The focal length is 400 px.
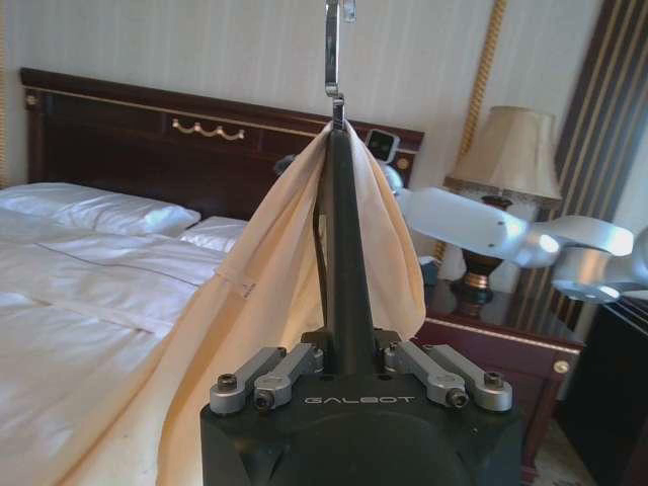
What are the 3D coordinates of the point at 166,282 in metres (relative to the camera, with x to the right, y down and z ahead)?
(-0.409, 0.088, 1.018)

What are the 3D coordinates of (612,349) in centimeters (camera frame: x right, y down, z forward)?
(118.3, 41.9, 163.6)

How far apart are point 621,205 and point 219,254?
5.438ft

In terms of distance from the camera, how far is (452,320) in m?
1.387

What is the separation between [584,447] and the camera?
167.0 cm

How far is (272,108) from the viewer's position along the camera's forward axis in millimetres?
1802

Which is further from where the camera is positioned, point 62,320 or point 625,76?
point 625,76

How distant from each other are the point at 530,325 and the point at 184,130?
169.9 cm

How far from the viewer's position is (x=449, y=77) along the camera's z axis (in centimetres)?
170.5

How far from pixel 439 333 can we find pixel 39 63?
7.416 ft

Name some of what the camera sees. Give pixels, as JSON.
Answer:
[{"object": "clothes", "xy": [268, 294]}, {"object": "hanger", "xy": [332, 63]}]

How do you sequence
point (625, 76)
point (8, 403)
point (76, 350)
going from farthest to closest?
1. point (625, 76)
2. point (76, 350)
3. point (8, 403)

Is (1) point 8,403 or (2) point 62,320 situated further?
(2) point 62,320

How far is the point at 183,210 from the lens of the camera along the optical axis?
1.913m

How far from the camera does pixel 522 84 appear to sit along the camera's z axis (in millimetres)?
1662

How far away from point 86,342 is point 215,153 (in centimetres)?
126.8

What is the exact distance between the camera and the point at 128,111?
1895mm

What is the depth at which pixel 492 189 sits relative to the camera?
1.449 meters
